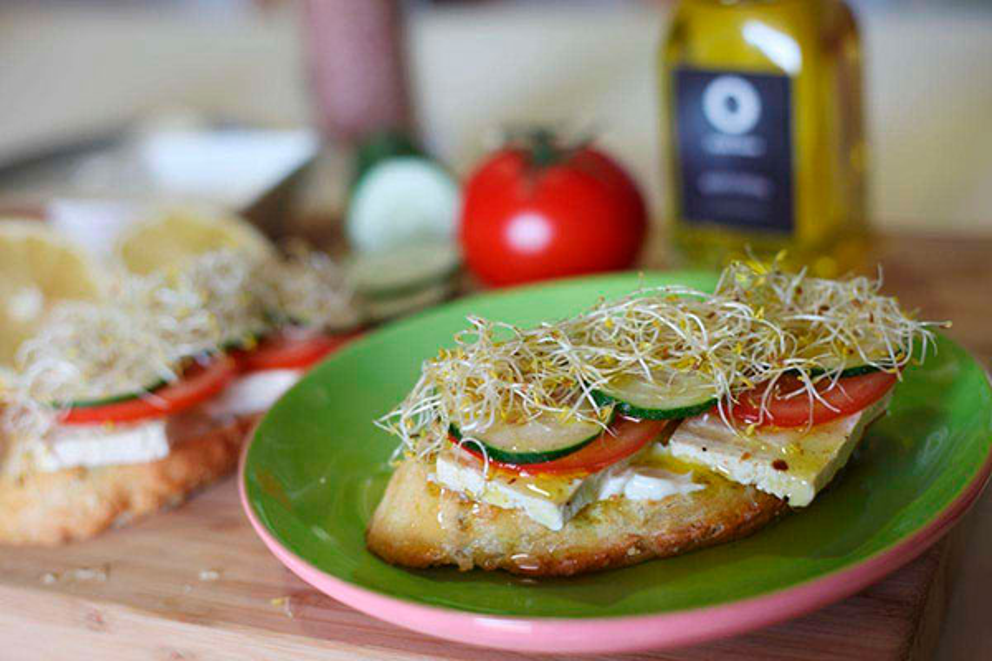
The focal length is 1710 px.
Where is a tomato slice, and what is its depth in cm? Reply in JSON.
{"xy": [594, 450], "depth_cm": 39.0}
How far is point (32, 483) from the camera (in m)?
0.465
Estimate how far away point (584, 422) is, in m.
0.392
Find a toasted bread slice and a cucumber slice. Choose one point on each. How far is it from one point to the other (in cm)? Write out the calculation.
Toasted bread slice: pixel (567, 549), depth ≈ 39.6 cm
Cucumber slice: pixel (534, 440), depth ≈ 38.6 cm
Gap across the image ≈ 2.7 cm
Depth gap = 39.6 - 38.6 = 1.0 cm
Straight-line distance = √(gap across the image² + depth gap²) = √(2.7² + 1.0²) = 2.9 cm
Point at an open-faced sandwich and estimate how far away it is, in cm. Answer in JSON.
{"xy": [640, 423], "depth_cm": 39.8}
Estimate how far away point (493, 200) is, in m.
0.586
